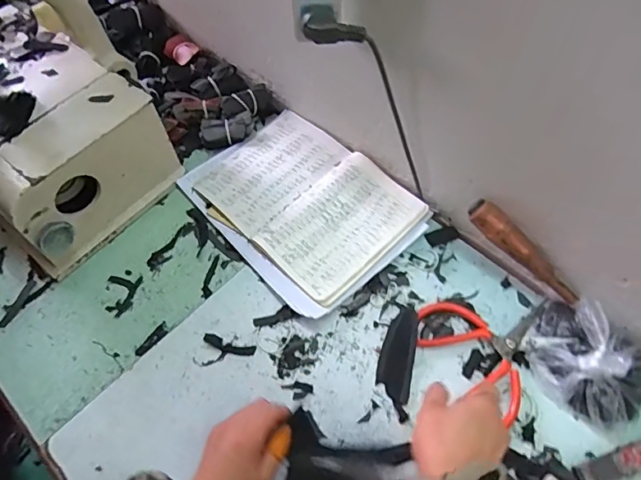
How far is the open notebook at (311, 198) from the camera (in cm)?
65.9
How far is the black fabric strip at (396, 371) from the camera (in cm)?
55.2
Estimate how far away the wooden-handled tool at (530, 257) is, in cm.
54.6
